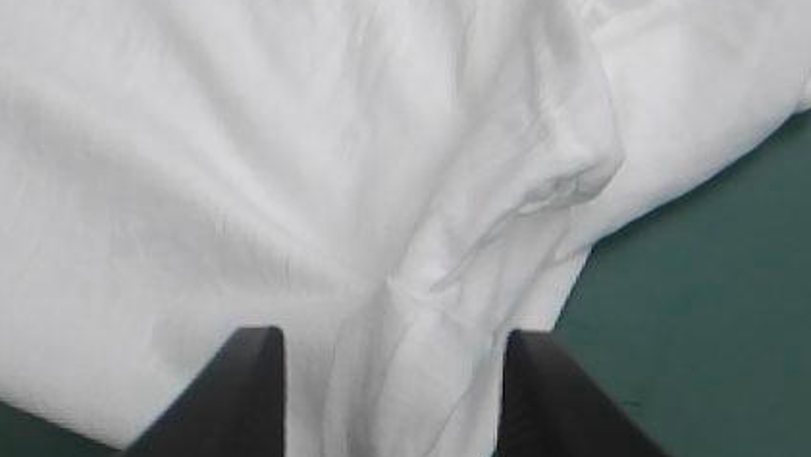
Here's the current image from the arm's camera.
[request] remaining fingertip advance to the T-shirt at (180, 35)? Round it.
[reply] 8 in ahead.
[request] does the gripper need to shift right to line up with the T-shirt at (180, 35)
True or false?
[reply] False.
